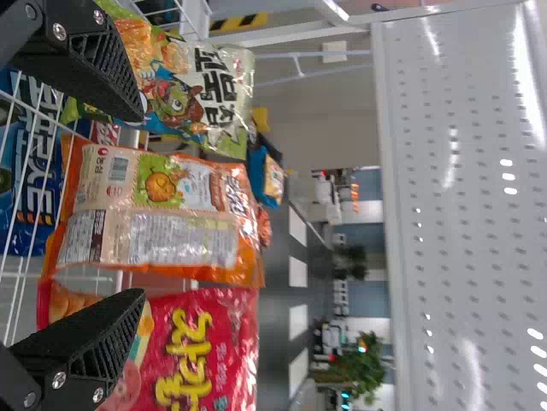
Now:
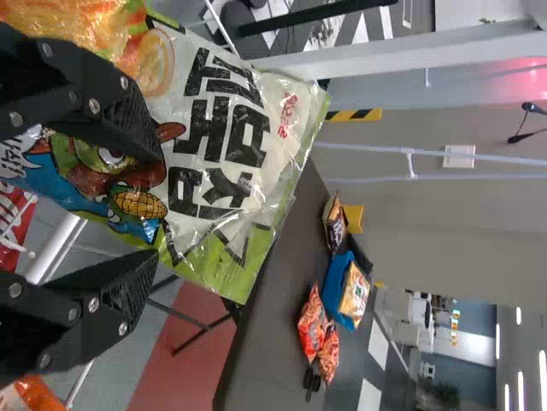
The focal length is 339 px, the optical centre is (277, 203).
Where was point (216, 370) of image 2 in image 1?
hidden
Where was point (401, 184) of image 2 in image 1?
[294, 83]
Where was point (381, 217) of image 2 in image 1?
[282, 114]
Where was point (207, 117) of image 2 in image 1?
[211, 81]
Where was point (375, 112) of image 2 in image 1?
[260, 17]
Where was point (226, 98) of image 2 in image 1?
[215, 71]
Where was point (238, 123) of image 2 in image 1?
[223, 82]
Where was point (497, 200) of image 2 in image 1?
[365, 85]
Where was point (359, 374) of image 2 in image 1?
[286, 254]
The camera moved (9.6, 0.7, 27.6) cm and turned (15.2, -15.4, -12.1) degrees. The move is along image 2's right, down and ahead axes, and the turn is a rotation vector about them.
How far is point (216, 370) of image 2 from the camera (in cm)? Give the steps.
In image 1: hidden, so can't triangulate
Estimated depth ≈ 188.9 cm
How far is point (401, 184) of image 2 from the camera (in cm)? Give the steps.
In image 1: (294, 83)
Lens distortion: small
Corrected for the turn = (294, 83) rotated by (-15.2, 15.4, 12.1) degrees = (401, 189)
Parallax in y = 189 − 184 = 5 px, too small to triangulate
Estimated depth ≈ 141.8 cm
